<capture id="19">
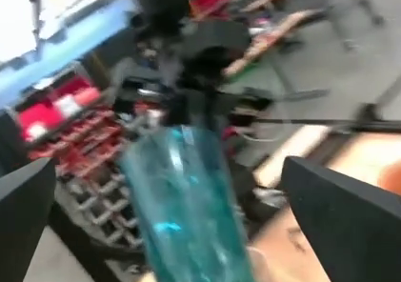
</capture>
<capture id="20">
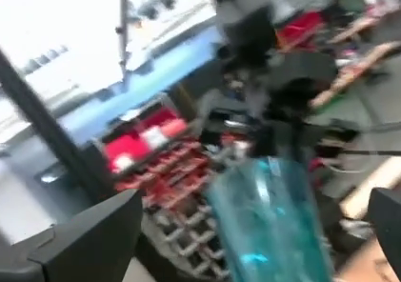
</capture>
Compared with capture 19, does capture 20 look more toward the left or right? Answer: left
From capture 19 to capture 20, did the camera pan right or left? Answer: left
